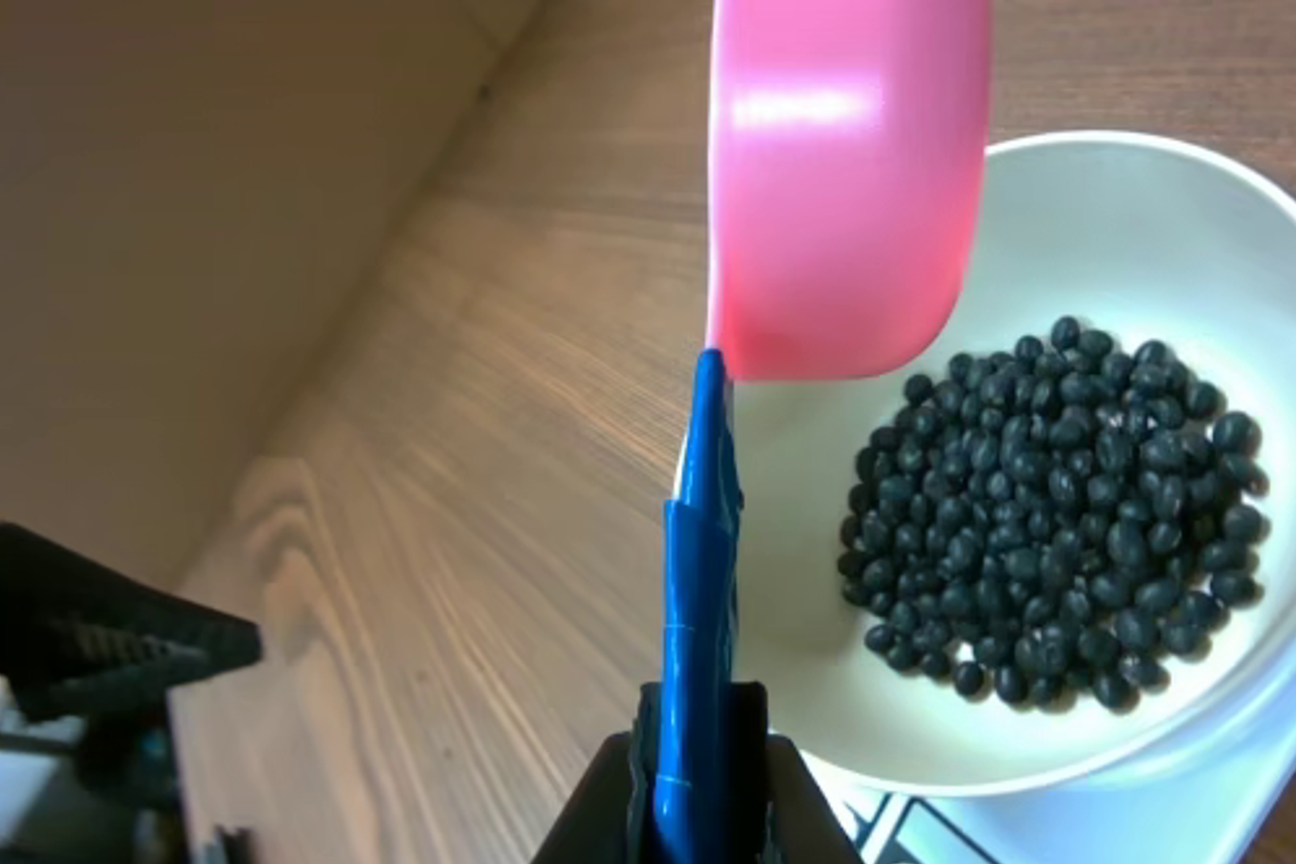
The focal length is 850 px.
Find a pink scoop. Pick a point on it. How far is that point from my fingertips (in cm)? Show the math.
Where the fingertips would meet: pixel (702, 776), depth ≈ 9.5 cm
Pink scoop: pixel (849, 131), depth ≈ 10.9 cm
Forward = object depth - fingertip depth = 10.9 - 9.5 = 1.4 cm
Right of the fingertips ≈ 1.9 cm
Down from the fingertips ≈ -7.8 cm
Distance = √(forward² + right² + down²) = √(1.4² + 1.9² + (-7.8)²) = 8.1 cm
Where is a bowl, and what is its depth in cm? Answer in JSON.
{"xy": [1143, 238], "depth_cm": 21.7}
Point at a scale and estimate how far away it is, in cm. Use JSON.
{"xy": [1096, 857], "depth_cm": 21.3}
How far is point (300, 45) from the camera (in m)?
0.744
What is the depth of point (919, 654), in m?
0.241
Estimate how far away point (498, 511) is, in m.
0.509
